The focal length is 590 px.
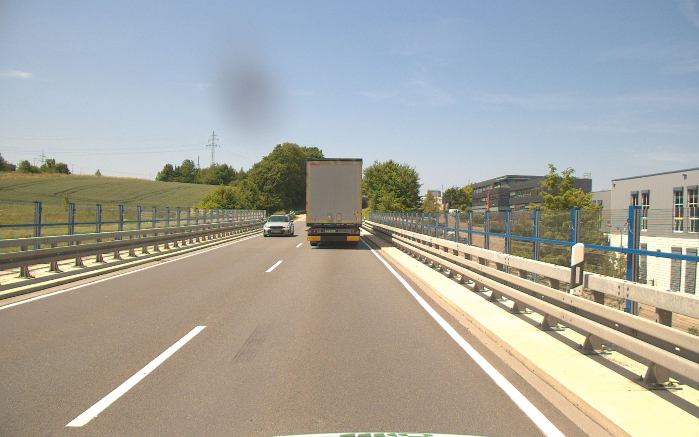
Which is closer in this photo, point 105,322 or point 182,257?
point 105,322

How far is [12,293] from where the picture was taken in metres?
10.9

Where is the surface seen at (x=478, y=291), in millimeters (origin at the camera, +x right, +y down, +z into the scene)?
(2426, 1442, 11587)

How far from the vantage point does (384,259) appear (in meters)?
20.9

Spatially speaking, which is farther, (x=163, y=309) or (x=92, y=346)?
(x=163, y=309)

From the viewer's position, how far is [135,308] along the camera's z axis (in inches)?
392

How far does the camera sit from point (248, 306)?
10.2 m

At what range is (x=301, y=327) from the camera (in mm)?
8314

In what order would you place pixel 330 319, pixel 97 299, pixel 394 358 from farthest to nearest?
pixel 97 299
pixel 330 319
pixel 394 358

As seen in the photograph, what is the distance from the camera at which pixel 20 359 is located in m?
6.34

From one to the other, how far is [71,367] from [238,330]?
2.36 metres

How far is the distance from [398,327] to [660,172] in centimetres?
7974

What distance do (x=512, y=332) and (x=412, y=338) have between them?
4.26 ft

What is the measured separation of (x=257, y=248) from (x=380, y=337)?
1943 centimetres

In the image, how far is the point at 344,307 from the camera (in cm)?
1012

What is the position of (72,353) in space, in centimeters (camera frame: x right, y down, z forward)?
(-320, 149, 666)

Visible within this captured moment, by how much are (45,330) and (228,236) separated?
2719 centimetres

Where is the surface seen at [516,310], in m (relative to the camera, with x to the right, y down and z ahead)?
(2.50, 1.41, 9.11)

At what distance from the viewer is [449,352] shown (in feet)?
22.7

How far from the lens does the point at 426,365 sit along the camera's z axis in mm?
6298

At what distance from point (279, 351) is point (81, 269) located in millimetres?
10394

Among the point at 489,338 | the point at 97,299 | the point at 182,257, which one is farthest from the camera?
the point at 182,257
